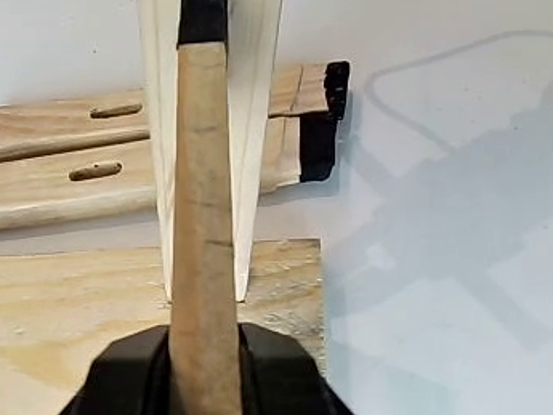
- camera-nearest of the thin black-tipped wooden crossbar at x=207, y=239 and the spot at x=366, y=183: The thin black-tipped wooden crossbar at x=207, y=239.
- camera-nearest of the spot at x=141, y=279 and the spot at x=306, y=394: The spot at x=306, y=394.
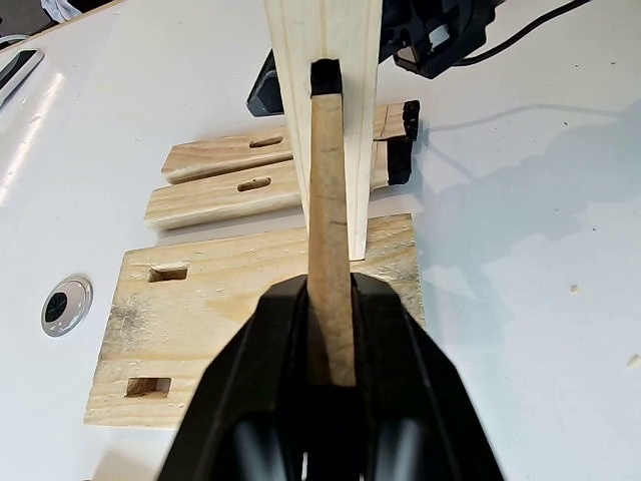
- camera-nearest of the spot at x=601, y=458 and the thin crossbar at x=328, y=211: The thin crossbar at x=328, y=211.
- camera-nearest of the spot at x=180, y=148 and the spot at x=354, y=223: The spot at x=354, y=223.
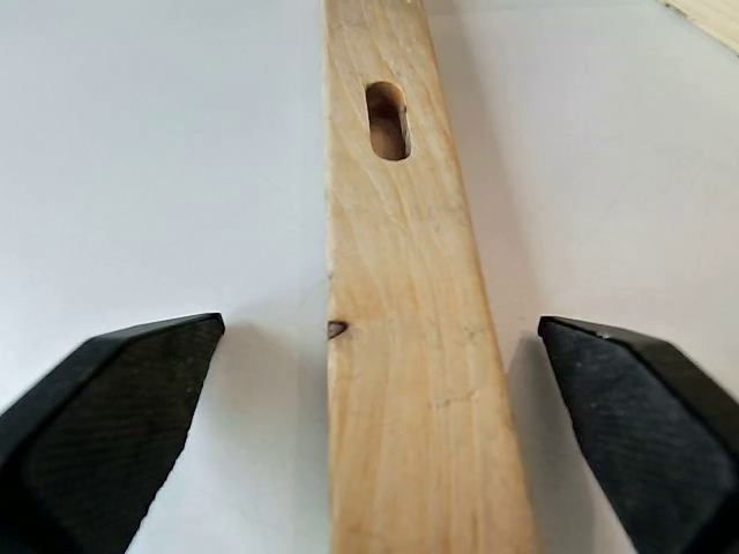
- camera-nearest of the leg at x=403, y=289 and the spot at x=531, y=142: The leg at x=403, y=289.
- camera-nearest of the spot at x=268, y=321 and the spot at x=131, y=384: The spot at x=131, y=384.
